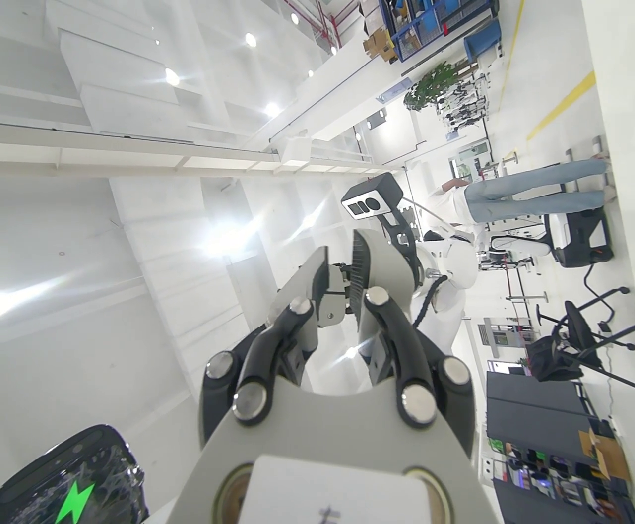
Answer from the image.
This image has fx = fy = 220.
Looking through the camera, the leafy green plant at <424, 93> is about 4.84m away.
In reality, the leafy green plant at <424, 93> is 0.54m wide.
The real-world distance between the leafy green plant at <424, 93> and the white label at <287, 490> is approximately 6.18m.
From the look of it, the white label at <287, 490> is 0.05m from the camera.
